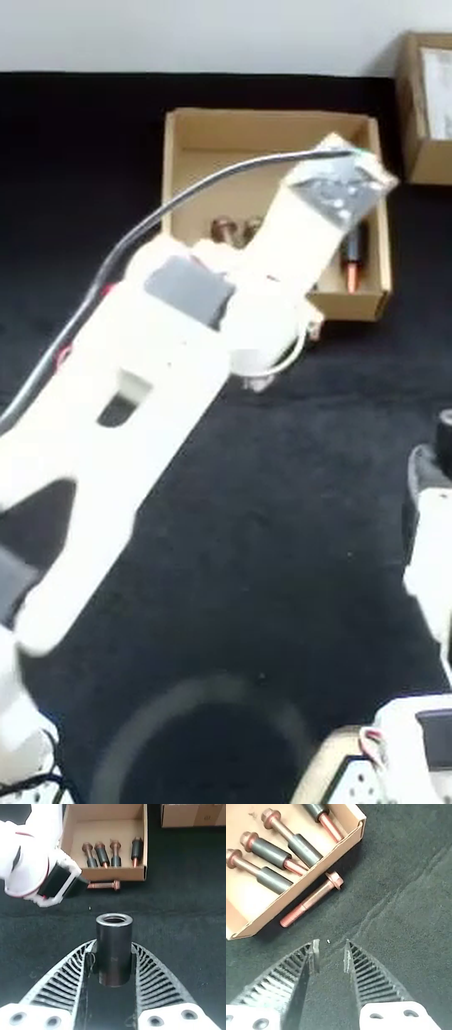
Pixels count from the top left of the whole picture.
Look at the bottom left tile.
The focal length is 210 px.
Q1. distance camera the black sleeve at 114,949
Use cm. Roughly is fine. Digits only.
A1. 11

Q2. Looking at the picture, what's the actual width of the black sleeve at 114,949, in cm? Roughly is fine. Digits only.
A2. 2

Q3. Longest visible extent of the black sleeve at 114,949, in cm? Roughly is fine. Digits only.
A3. 4

